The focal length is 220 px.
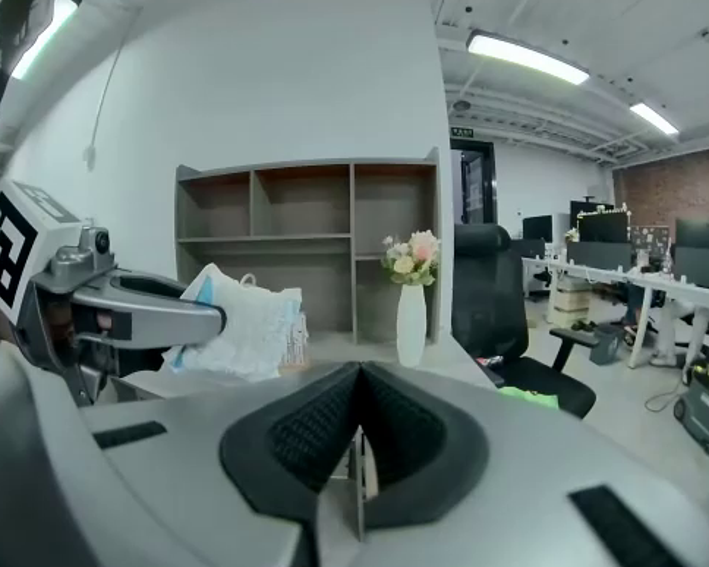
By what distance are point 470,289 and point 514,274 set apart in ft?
0.922

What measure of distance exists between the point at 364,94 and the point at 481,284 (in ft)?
3.276

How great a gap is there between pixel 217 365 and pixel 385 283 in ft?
2.156

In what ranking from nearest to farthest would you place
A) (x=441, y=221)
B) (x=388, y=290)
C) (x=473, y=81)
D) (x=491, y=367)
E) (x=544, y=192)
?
(x=441, y=221)
(x=388, y=290)
(x=491, y=367)
(x=473, y=81)
(x=544, y=192)

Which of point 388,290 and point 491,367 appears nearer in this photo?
point 388,290

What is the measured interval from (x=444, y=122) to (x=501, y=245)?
27.63 inches

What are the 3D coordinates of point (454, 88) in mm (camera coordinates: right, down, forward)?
(1135, -2162, 1761)

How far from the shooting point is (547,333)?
6.711ft

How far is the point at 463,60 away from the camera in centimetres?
138.3

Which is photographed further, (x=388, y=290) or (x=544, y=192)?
(x=544, y=192)

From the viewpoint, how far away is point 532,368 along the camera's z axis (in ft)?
2.801

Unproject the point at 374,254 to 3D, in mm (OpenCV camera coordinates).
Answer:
(64, -94, 698)

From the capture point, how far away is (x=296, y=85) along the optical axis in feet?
2.031

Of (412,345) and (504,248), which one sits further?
(504,248)

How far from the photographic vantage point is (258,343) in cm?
16.2

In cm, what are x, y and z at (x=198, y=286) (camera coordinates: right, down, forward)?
(-11.4, 0.5, 14.3)

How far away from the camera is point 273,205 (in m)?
0.719

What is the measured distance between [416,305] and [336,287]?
335 millimetres

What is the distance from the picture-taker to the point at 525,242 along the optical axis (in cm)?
267.7

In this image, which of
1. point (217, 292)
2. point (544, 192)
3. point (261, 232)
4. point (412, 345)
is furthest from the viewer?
point (544, 192)

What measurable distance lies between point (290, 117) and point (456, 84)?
2413mm

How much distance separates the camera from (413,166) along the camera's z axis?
586 mm

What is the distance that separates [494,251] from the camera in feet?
3.365
